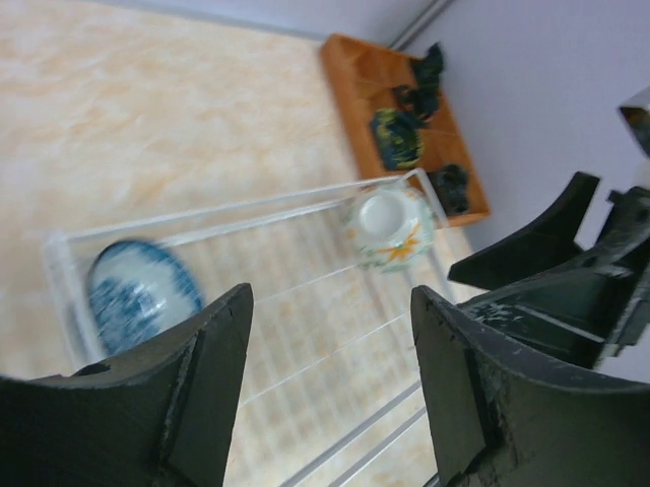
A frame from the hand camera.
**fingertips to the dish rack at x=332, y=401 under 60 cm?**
Yep

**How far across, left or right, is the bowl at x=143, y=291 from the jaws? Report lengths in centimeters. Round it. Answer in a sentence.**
The sideways correction needed to align the end effector with the bowl at x=143, y=291 is 17 cm to the left.

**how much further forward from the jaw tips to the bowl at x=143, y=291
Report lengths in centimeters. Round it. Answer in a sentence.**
Measured along the approach axis, the fingertips are short of the bowl at x=143, y=291 by 11 cm.

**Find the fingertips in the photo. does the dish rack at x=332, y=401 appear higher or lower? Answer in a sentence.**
The dish rack at x=332, y=401 is lower in the photo.

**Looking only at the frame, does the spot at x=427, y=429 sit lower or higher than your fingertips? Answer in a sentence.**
In the frame, the spot at x=427, y=429 appears lower than the fingertips.

